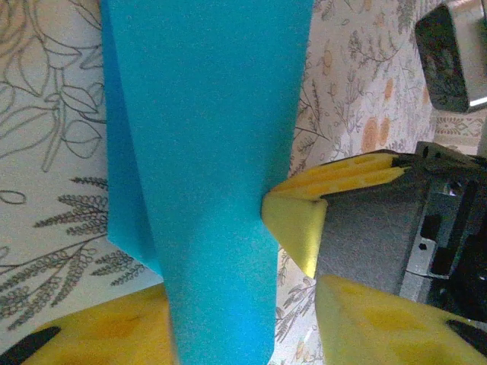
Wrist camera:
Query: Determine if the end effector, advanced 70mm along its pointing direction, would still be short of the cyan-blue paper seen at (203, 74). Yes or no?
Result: no
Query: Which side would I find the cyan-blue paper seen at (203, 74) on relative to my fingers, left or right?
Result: left
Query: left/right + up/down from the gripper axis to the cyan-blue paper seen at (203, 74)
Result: left: 16mm / up: 61mm
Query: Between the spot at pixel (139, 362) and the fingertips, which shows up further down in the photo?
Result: the spot at pixel (139, 362)
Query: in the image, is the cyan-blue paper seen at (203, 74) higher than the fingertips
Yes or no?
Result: yes
